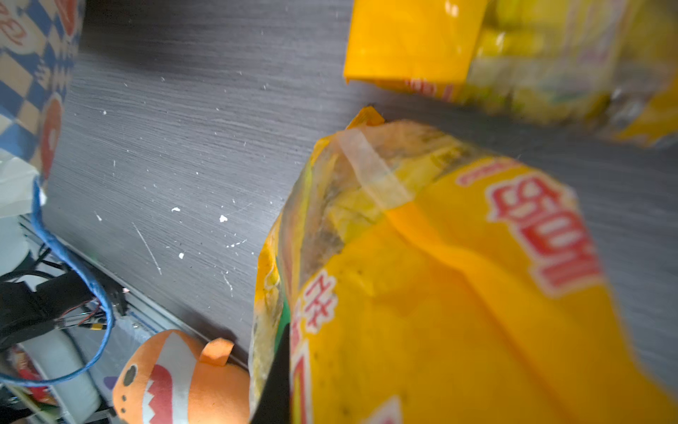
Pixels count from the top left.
what is distance of the point at (65, 351) to the camera
Report lengths in cm. 64.3
what is distance of the point at (236, 350) to the camera
Report lengths in cm. 31.1
what is distance of the point at (537, 63) to the camera
Report lengths in cm. 7.2
what is distance of the point at (62, 300) to the camera
Report lengths in cm. 38.8
what is distance of the point at (216, 23) to the camera
Report lengths in cm. 17.6
